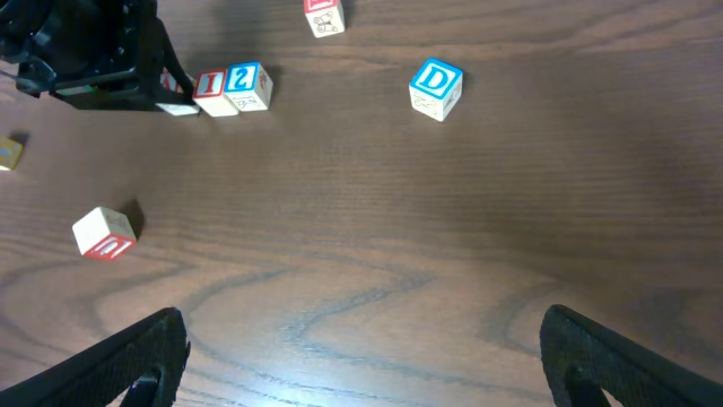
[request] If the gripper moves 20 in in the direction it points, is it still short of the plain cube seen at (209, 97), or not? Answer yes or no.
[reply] No
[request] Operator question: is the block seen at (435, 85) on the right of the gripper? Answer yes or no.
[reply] Yes
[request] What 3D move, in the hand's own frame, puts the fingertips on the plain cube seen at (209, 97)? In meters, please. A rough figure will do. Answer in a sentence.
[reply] The fingertips will meet the plain cube seen at (209, 97) after a gripper-frame move of 0.13 m left, 0.02 m up and 0.25 m forward.
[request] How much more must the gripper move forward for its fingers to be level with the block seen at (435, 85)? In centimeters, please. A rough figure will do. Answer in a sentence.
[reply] The axial distance from the jaws to the block seen at (435, 85) is 21 cm.
